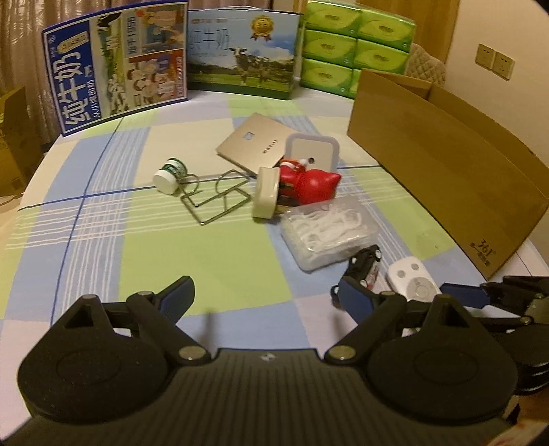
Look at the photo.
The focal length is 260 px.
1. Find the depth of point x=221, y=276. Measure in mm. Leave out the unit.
211
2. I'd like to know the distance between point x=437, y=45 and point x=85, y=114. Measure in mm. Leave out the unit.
1142
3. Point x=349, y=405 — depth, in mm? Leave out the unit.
41
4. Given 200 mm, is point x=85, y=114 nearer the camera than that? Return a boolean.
false
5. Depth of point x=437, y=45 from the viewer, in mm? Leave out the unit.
652
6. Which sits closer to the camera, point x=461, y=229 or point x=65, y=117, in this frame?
point x=461, y=229
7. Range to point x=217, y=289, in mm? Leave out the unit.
202
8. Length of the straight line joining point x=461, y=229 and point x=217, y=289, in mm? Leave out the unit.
286
